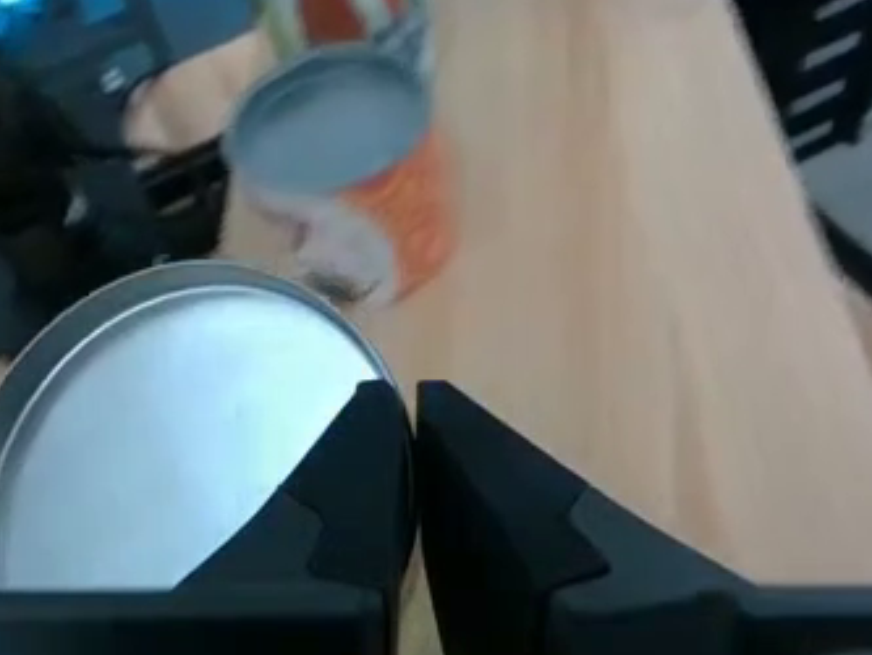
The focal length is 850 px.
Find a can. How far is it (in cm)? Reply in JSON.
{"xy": [333, 150], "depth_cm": 24.4}
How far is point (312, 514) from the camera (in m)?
0.07
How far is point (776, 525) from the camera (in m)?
0.20
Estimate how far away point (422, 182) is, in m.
0.24
